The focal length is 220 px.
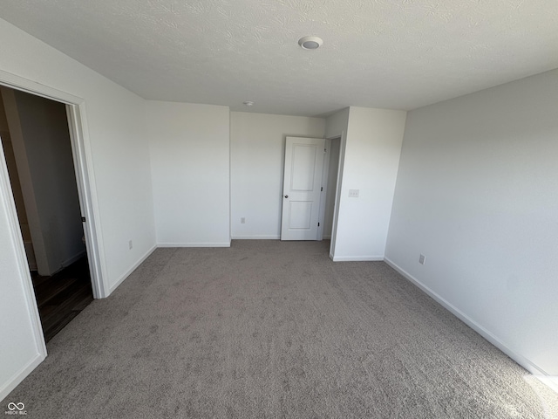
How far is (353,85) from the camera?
90.2 inches

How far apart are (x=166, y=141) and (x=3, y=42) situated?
2.13 m

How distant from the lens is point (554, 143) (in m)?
1.71

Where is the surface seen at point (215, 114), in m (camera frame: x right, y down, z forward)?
(-1.00, -1.49, 3.53)

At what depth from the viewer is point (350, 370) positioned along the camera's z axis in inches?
68.8

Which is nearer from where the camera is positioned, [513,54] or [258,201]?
[513,54]

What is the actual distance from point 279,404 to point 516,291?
217 centimetres

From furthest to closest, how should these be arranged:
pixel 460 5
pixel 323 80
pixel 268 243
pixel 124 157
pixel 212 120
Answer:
pixel 268 243 → pixel 212 120 → pixel 124 157 → pixel 323 80 → pixel 460 5

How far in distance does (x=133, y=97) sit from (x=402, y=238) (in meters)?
4.30

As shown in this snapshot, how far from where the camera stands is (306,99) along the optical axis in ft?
9.46

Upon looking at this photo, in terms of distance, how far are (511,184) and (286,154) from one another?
2.98m

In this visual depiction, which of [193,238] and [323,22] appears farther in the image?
[193,238]

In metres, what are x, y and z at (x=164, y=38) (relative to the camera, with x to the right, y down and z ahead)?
(-0.77, -1.15, 1.51)

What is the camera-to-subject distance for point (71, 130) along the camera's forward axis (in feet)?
6.98

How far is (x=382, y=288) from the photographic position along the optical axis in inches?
115

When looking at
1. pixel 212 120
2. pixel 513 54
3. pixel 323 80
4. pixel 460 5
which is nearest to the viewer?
pixel 460 5

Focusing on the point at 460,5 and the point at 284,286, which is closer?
the point at 460,5

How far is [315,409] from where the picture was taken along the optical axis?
145cm

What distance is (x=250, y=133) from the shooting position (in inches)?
161

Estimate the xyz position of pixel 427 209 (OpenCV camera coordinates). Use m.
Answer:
(1.92, 0.01, 2.89)

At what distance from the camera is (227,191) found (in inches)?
150

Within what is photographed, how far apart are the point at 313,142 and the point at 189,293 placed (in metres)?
3.17

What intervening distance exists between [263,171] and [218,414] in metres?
3.51
